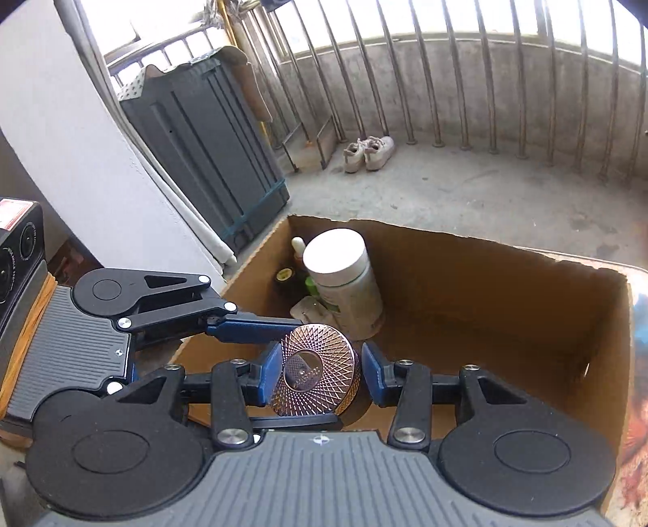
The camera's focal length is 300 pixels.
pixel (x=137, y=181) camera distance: 0.70 meters
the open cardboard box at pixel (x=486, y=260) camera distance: 0.19 meters
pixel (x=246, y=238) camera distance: 1.17 meters
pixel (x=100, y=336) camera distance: 0.12 meters
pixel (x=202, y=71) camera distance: 0.78 meters
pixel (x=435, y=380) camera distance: 0.09 meters
